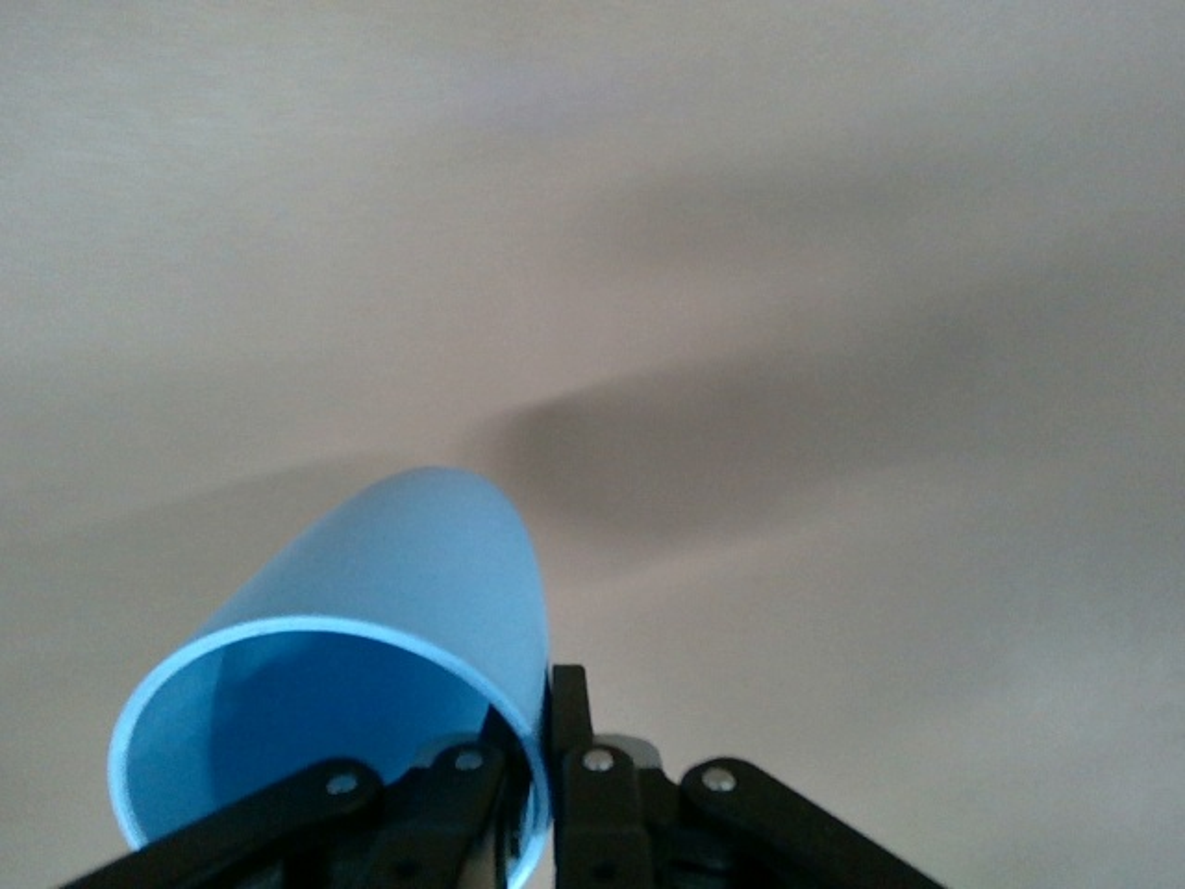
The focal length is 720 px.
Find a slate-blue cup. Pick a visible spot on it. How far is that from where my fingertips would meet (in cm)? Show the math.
Where the fingertips would meet: at (550, 708), depth ~ 16.4 cm
Slate-blue cup: at (319, 676), depth ~ 19.2 cm
Ahead = object depth - fingertip depth = 19.2 - 16.4 = 2.8 cm
Right of the fingertips ~ -6.4 cm
Down from the fingertips ~ 0.2 cm
Distance = sqrt(ahead**2 + right**2 + down**2) = sqrt(2.8**2 + (-6.4)**2 + 0.2**2) = 7.0 cm
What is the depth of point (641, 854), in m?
0.09
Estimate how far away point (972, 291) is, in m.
0.28
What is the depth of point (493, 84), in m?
0.24
